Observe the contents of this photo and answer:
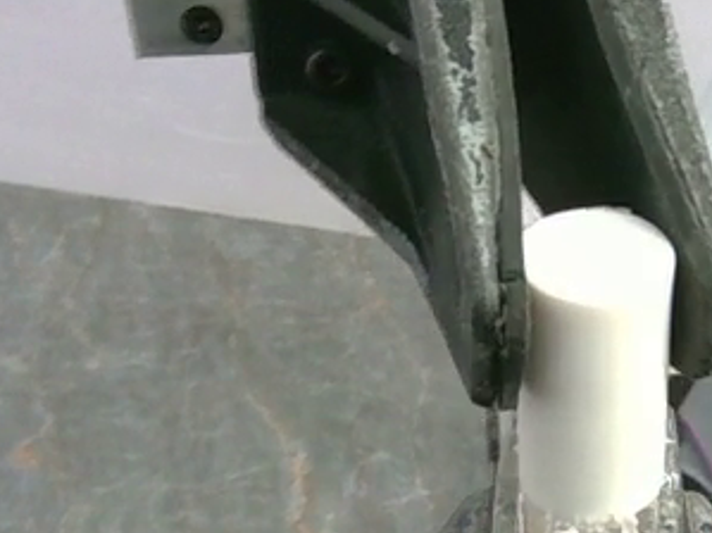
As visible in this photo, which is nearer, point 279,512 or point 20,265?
point 279,512

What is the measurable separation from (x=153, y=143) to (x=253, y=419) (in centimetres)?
27.3

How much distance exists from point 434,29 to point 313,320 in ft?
2.107

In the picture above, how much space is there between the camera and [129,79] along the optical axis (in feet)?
2.682

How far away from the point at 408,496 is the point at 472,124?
21.29 inches

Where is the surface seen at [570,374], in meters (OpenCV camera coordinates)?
(0.020, 0.010, 0.097)

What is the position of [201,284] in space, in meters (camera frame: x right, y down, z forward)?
(-0.102, 0.014, 0.760)

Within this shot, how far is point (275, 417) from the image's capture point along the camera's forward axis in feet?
2.179

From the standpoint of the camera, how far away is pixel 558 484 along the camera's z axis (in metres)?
0.106

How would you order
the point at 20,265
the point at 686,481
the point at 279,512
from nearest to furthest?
the point at 279,512
the point at 686,481
the point at 20,265

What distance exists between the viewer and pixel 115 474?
0.617 m

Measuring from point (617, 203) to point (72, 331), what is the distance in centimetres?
63.6

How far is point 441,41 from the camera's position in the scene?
0.348 ft

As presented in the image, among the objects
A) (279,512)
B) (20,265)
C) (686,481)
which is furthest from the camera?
(20,265)

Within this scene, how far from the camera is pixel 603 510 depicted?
0.106 meters

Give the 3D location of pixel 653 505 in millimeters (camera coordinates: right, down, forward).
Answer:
(32, 26, 107)

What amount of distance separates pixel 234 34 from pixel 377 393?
536 mm

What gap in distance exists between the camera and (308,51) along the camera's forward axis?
0.153 meters

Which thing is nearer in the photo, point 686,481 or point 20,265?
point 686,481

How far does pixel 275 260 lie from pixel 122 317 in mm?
122

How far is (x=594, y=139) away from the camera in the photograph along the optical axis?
0.108 metres

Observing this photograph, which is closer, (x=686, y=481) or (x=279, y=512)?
(x=279, y=512)

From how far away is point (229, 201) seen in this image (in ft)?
2.845
